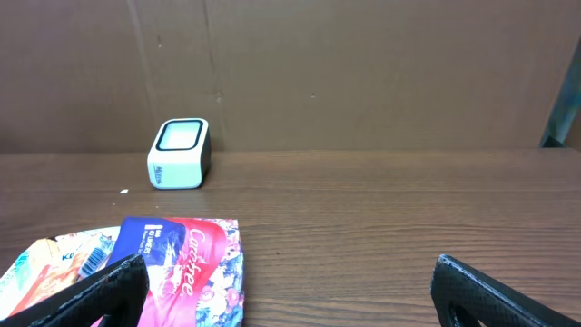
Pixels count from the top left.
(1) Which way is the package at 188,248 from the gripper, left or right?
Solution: Left
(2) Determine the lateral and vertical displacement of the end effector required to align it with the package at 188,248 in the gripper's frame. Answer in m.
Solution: Left 0.094 m; down 0.115 m
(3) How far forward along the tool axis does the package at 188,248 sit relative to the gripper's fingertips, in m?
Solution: Around 0.143 m
